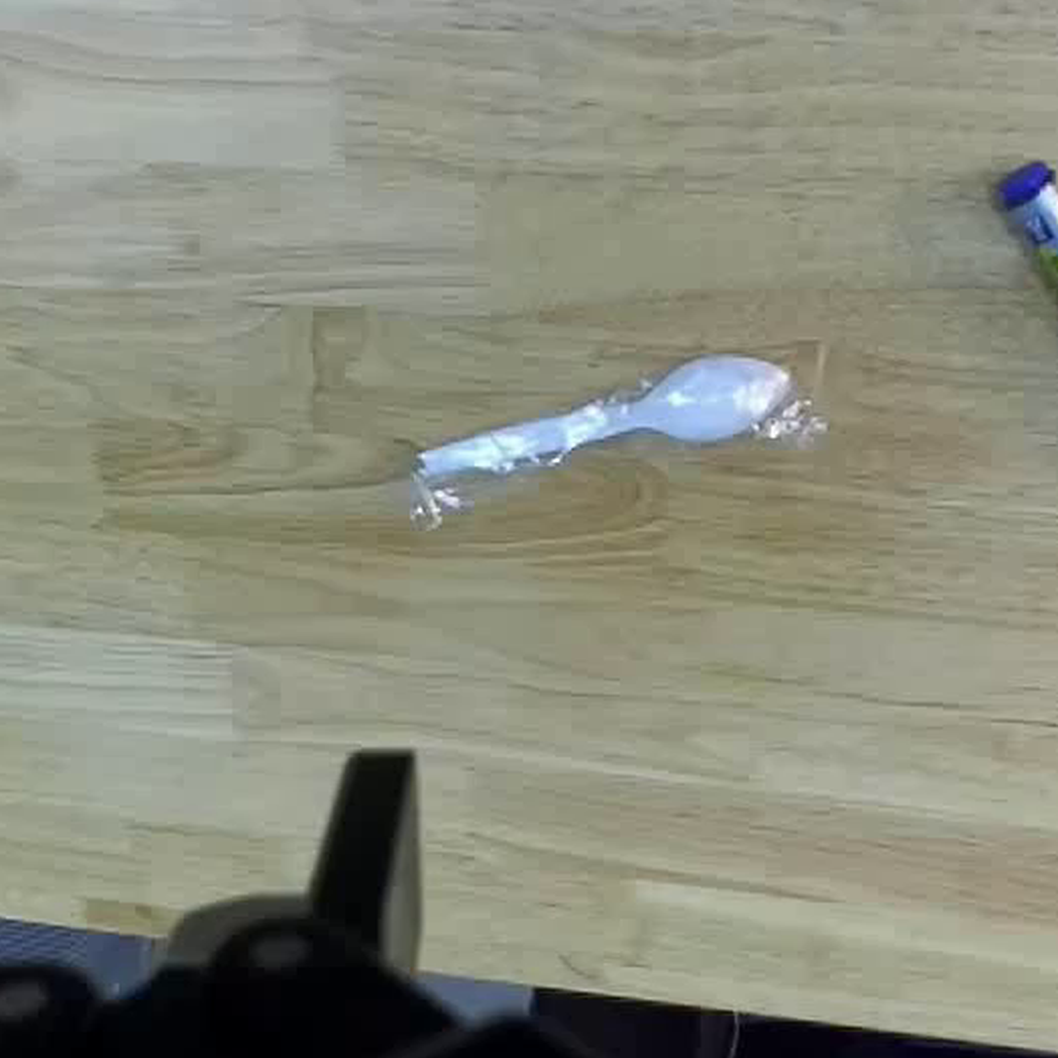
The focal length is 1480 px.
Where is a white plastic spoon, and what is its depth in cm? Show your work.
Position in the image: (723, 392)
Endpoints: (490, 472), (786, 373)
Apparent size = √((786 - 490)² + (472 - 373)²) = 312 px
Real size ≈ 12.3 cm
Distance = focal length × real size / apparent size = 1480 × 12.3 / 312 = 58.3 cm
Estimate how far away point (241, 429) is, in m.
0.60
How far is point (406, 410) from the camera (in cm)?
58.7
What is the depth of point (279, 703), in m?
0.66
